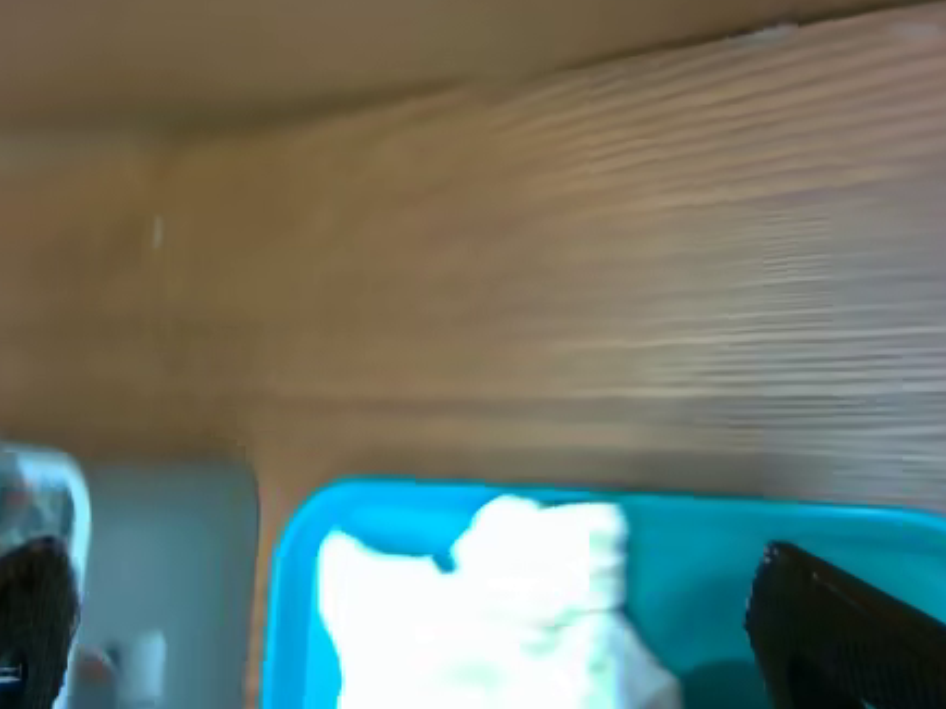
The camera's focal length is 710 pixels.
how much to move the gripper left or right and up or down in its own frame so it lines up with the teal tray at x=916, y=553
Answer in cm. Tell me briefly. Move the gripper 17.5 centimeters right and 10.3 centimeters down.
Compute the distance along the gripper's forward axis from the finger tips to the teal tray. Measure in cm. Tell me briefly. The teal tray: 11.6 centimeters.
